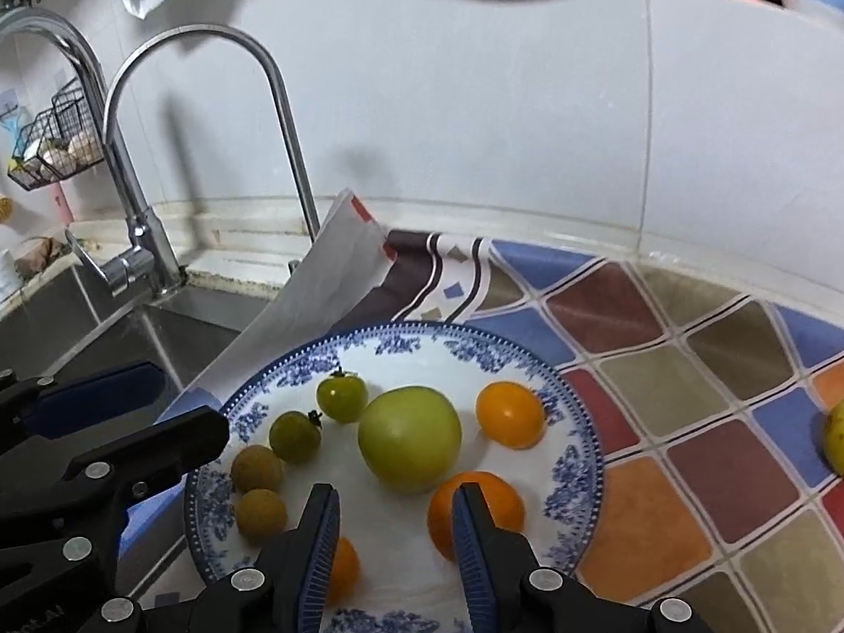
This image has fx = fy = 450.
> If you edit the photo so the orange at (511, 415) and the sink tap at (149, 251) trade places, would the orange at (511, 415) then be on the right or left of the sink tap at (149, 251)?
left
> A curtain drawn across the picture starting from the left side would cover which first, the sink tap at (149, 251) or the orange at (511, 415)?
the sink tap
